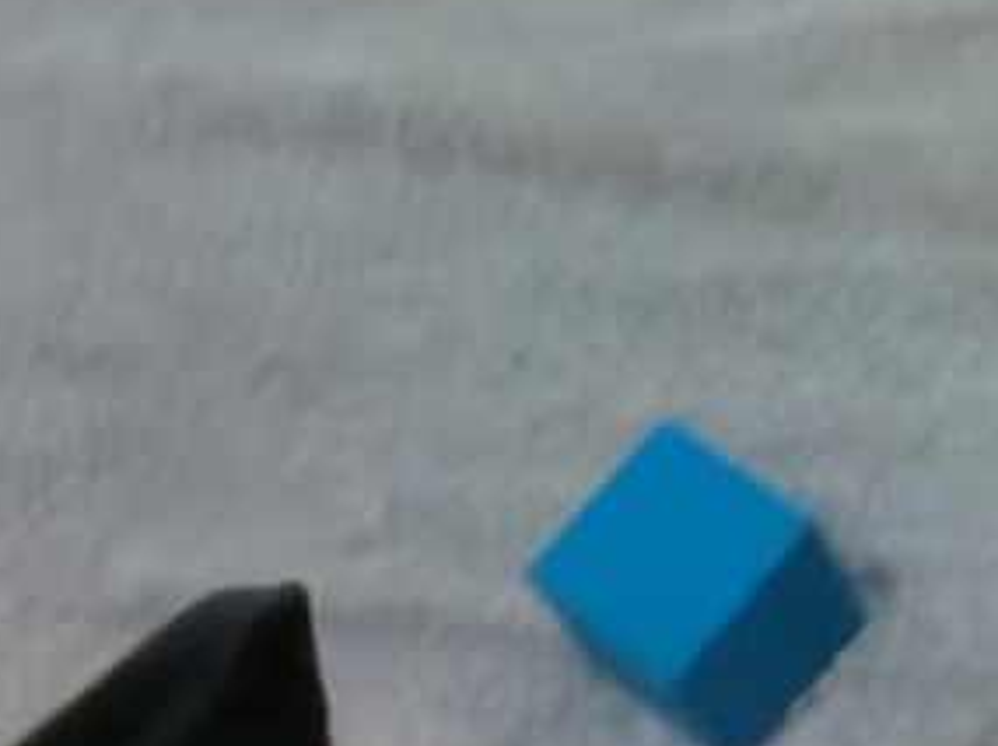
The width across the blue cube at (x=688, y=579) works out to 51 mm.
